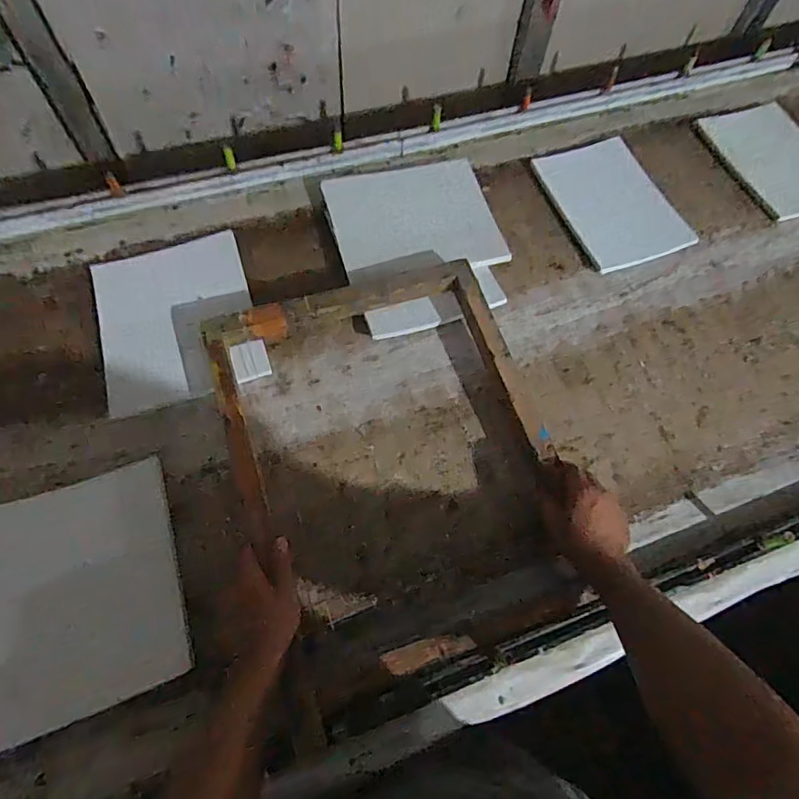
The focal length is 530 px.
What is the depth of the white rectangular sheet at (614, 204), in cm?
94.2
